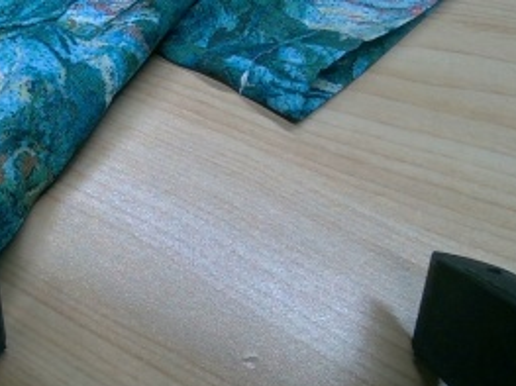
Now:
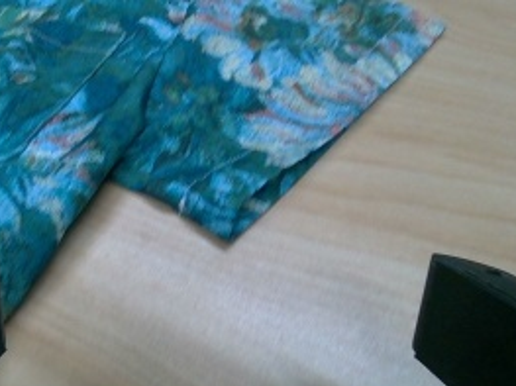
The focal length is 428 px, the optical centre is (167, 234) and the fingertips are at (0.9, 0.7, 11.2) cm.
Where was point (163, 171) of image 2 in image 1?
[221, 47]
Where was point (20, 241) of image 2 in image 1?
[65, 97]
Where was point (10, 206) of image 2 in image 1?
[53, 59]
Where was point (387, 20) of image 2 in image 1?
out of view
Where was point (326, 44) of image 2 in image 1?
out of view
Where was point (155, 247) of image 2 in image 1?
[212, 124]
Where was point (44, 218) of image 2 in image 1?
[93, 73]
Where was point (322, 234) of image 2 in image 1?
[403, 120]
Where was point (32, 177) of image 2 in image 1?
[74, 38]
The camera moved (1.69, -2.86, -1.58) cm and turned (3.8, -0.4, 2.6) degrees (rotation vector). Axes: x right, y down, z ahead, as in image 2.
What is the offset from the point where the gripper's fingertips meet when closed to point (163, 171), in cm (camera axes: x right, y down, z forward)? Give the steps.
Same point in image 1: (221, 47)
Lens distortion: small
Without the rotation = (221, 47) rotated by (-3.8, 0.4, -2.6) degrees = (215, 78)
Shift in y = 78 - 171 = -93 px
Pixels from centre = 78 - 234 = -156 px
Depth = (focal length * move down - pixels from centre * move ahead) / shift = (428 * (-2.86) - (-156) * (-1.58)) / (-93) = (-1224.08 - 246.48) / (-93) = -1470.56 / (-93) = 15.8 cm
Right of the camera = (x - centre x) * depth / focal length = (163 - 167) * 15.8 / 428 = -0.1 cm
Down from the camera = (y - centre y) * depth / focal length = (171 - 234) * 15.8 / 428 = -2.3 cm
From the fingertips = (right, down, depth) - fingertips = (-0.1, -2.3, 15.8) - (0.9, 0.7, 11.2) = (-1.0, -3.0, 4.6) cm
If I closed now, would that point be between the fingertips? no
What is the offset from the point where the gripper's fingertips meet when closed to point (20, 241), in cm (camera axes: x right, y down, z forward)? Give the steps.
Same point in image 1: (65, 97)
Lens distortion: small
Without the rotation = (65, 97) rotated by (-3.8, 0.4, -2.6) degrees = (65, 132)
Shift in y = 132 - 241 = -109 px
Pixels from centre = 132 - 234 = -102 px
Depth = (focal length * move down - pixels from centre * move ahead) / shift = (428 * (-2.86) - (-102) * (-1.58)) / (-109) = (-1224.08 - 161.16) / (-109) = -1385.24 / (-109) = 12.7 cm
Right of the camera = (x - centre x) * depth / focal length = (20 - 167) * 12.7 / 428 = -4.4 cm
Down from the camera = (y - centre y) * depth / focal length = (241 - 234) * 12.7 / 428 = 0.2 cm
From the fingertips = (right, down, depth) - fingertips = (-4.4, 0.2, 12.7) - (0.9, 0.7, 11.2) = (-5.3, -0.5, 1.5) cm
If I closed now, would that point be between the fingertips? no
